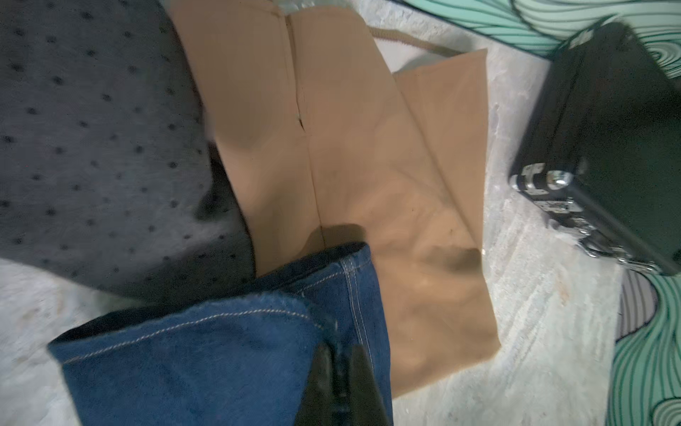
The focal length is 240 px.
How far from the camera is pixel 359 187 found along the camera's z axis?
0.742 ft

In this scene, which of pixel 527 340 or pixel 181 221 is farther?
pixel 527 340

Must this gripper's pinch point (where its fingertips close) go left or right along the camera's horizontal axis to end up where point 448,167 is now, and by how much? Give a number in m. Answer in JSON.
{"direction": "right", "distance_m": 0.122}

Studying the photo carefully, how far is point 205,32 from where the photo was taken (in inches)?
6.99

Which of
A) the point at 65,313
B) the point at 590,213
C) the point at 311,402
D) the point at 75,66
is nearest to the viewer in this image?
the point at 311,402

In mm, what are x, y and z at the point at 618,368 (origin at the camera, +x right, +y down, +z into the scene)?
(494, 255, 418)

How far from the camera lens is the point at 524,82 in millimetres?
316

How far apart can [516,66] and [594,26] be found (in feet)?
0.259

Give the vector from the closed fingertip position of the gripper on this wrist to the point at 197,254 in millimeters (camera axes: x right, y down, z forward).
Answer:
(-105, -22, 84)

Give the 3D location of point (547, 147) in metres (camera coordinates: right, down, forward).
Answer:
(0.248, -0.073, 0.282)

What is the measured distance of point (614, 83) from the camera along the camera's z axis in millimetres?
275

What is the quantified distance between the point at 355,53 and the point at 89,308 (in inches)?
12.29

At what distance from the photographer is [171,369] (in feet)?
0.505

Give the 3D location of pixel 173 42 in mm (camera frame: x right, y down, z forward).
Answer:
(-115, -112, 167)

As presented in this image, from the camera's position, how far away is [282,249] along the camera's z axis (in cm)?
21.1

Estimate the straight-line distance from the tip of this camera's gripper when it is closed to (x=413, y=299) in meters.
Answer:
0.174

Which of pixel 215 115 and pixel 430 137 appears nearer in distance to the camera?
pixel 215 115

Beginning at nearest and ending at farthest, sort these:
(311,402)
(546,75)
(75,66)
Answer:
(311,402)
(75,66)
(546,75)

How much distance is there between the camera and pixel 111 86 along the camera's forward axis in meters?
0.151

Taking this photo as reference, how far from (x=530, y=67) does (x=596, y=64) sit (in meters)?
0.063

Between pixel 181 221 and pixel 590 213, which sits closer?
pixel 181 221

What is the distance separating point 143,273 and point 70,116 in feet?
0.343

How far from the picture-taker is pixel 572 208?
0.932 ft

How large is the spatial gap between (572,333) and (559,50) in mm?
392

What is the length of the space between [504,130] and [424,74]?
146 millimetres

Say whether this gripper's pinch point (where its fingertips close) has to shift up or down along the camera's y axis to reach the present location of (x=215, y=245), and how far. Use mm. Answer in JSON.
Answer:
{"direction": "up", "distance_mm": 27}

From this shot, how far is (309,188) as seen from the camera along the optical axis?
0.718 ft
